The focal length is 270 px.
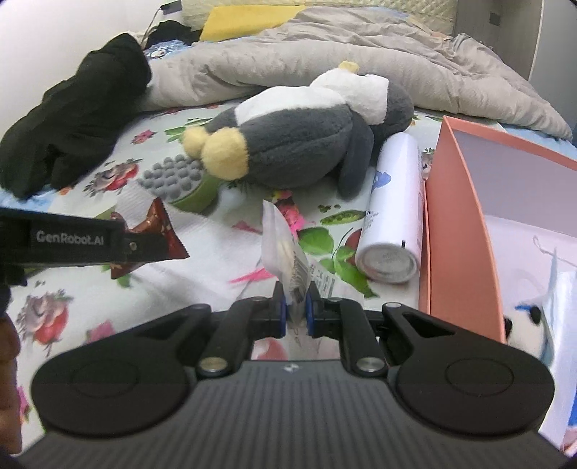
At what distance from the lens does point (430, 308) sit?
18.6 centimetres

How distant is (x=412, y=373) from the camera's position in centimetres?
5.4

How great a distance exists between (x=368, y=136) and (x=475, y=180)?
14.7 cm

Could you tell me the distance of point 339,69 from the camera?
33.0 cm

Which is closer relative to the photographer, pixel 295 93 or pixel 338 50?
pixel 295 93

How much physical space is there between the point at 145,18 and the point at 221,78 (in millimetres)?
1718

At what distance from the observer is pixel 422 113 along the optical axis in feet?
1.539

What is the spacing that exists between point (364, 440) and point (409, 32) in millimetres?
982

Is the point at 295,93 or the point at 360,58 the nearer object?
the point at 295,93

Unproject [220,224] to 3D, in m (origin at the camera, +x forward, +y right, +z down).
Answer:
(0.301, -0.083, -0.002)

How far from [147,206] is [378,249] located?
24.8 cm

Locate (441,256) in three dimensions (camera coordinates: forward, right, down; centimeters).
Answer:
(18.9, 11.9, 2.4)

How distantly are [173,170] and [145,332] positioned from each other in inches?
10.62

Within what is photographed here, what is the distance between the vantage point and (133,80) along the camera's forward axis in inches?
17.73

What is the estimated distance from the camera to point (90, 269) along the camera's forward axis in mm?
265

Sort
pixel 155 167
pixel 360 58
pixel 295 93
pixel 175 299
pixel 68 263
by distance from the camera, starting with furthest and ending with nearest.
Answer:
pixel 360 58 → pixel 155 167 → pixel 295 93 → pixel 175 299 → pixel 68 263

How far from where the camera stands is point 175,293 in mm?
245

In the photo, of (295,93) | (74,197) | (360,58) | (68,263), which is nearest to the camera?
(68,263)

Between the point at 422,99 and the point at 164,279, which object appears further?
the point at 422,99

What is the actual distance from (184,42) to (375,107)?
161.2 centimetres

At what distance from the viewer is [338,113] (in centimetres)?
28.3

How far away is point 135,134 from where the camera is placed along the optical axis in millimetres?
488

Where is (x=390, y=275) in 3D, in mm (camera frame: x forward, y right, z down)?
(235, 91, 46)
